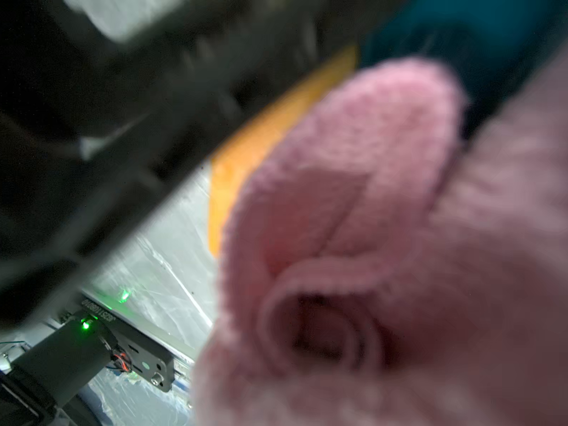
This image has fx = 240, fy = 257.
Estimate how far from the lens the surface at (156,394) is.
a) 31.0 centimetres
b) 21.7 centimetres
a) 31.0 centimetres
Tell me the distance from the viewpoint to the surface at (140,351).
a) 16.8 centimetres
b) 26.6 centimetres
b) 26.6 centimetres
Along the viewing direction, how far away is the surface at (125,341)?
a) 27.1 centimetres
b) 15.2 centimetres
a) 27.1 centimetres
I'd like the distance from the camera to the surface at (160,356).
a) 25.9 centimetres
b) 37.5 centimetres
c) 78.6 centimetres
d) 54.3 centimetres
a) 25.9 centimetres
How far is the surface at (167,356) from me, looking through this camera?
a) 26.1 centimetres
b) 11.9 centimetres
a) 26.1 centimetres
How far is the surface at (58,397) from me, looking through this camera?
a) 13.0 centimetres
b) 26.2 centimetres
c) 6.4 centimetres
b) 26.2 centimetres
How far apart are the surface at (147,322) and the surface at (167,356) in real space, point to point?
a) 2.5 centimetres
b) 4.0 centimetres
b) 4.0 centimetres
